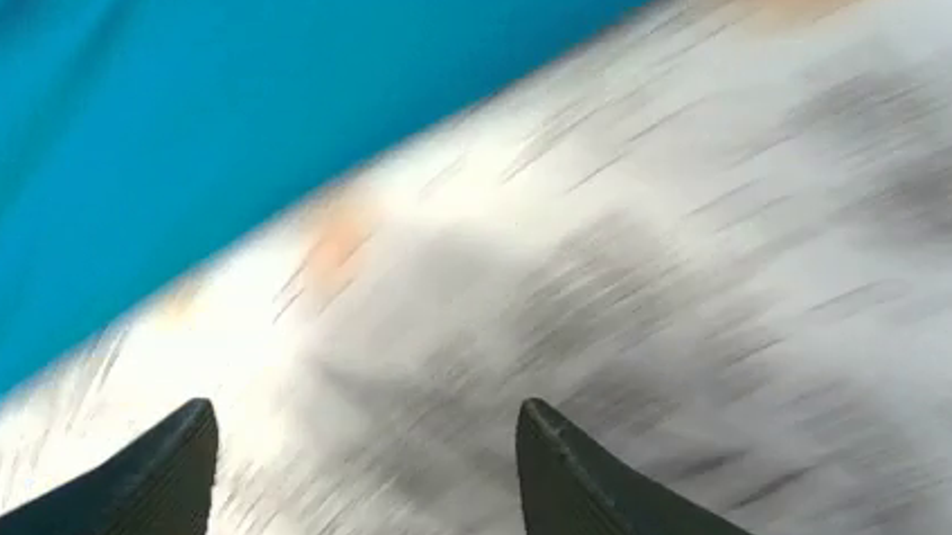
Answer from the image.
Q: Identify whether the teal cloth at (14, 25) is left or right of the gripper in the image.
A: Left
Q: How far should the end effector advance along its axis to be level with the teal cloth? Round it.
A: ~9cm
